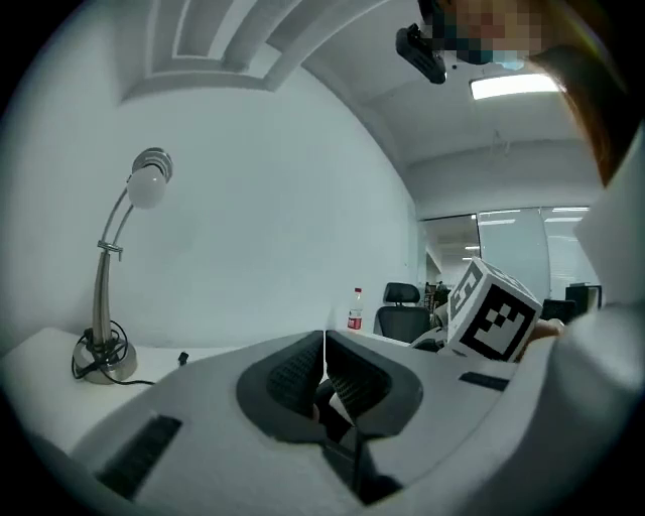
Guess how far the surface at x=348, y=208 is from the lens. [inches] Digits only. 33.7
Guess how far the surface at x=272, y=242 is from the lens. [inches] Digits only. 21.1
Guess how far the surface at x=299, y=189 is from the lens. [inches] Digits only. 24.4
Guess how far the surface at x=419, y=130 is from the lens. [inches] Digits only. 67.2
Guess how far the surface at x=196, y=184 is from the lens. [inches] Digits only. 13.8
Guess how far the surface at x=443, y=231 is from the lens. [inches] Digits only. 116.7
